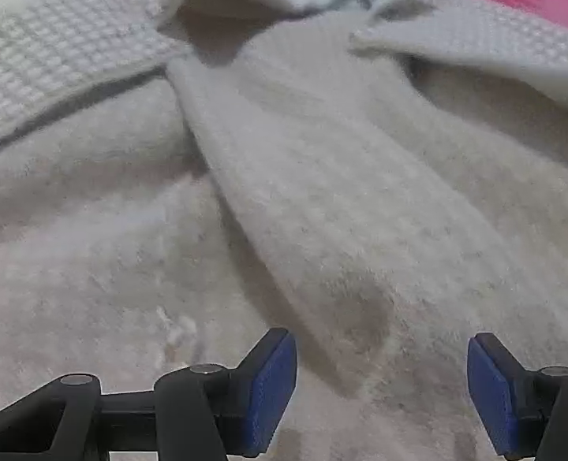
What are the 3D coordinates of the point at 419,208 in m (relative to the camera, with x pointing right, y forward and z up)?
(0.052, 0.226, 0.009)

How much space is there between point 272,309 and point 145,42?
221mm

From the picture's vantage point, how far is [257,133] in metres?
0.29

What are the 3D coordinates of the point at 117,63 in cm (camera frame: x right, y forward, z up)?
(-10.0, 33.3, 9.6)

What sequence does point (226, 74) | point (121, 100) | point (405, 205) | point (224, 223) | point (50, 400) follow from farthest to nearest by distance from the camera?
point (226, 74) → point (121, 100) → point (224, 223) → point (405, 205) → point (50, 400)

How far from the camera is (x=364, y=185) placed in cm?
24.2

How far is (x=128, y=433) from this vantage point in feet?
0.31

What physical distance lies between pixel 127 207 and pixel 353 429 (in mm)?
160

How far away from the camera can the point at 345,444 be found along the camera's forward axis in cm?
18.9

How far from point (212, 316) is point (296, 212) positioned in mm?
55

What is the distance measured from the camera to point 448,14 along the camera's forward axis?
0.47 m

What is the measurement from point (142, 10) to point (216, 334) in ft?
0.93

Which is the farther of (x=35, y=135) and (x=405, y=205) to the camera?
(x=35, y=135)

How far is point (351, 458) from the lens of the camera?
18.5 centimetres

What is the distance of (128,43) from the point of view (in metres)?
0.36

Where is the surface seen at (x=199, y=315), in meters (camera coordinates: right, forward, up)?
(-0.035, 0.242, -0.035)

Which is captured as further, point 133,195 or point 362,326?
point 133,195

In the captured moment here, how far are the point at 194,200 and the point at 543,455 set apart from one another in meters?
0.22

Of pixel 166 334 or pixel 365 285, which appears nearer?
pixel 365 285

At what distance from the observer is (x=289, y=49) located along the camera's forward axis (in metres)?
0.43

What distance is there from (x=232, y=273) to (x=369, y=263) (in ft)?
0.24

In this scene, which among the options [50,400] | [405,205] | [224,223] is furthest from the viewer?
[224,223]

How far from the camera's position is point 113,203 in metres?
0.29
